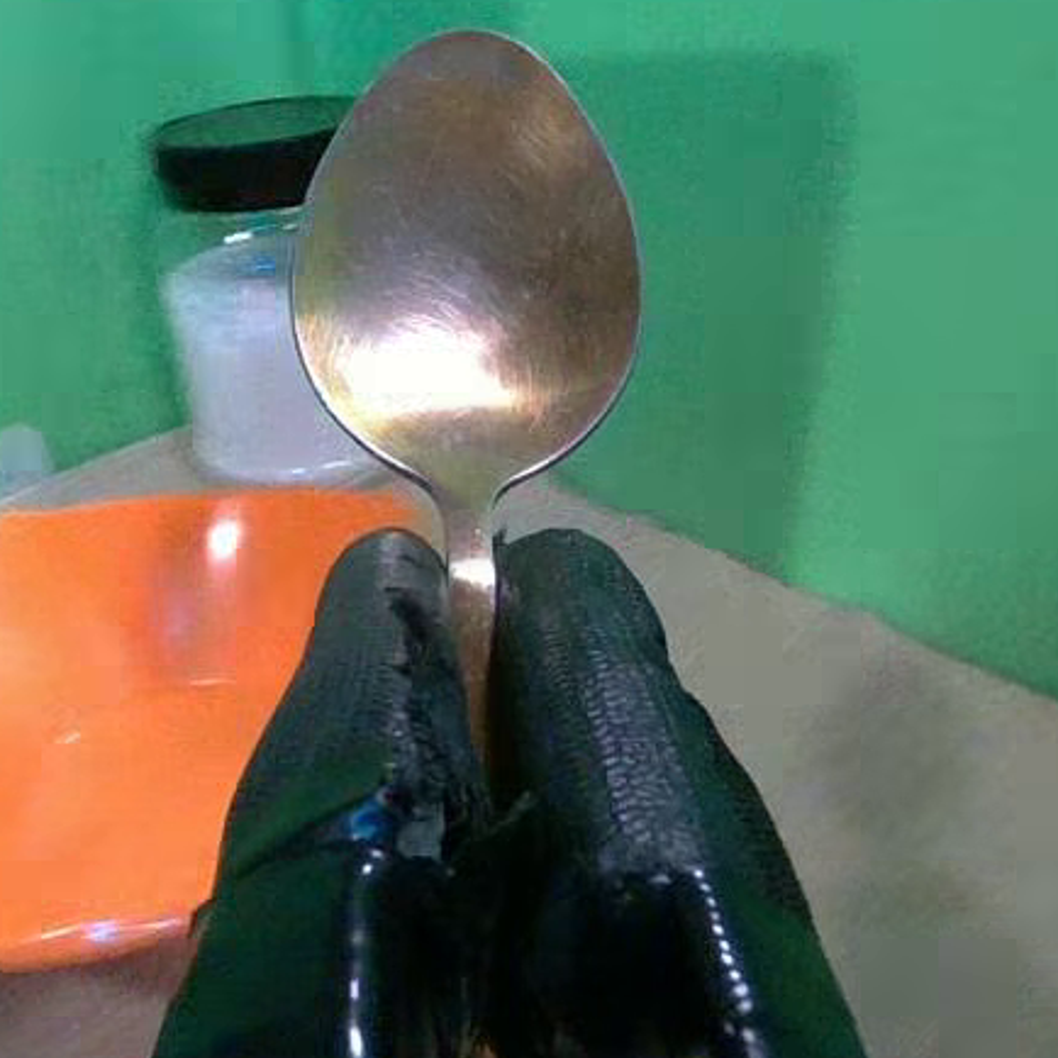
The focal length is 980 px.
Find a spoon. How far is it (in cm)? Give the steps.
Location: (466, 296)
Endpoints: (360, 439), (637, 313)
Apparent size = sqrt((637 - 360)^2 + (439 - 313)^2) = 304 px
True size ≈ 3.7 cm
Distance = focal length * true size / apparent size = 980 * 3.7 / 304 = 11.9 cm
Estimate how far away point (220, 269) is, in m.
0.403
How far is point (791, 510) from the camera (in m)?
0.348
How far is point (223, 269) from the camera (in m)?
0.403
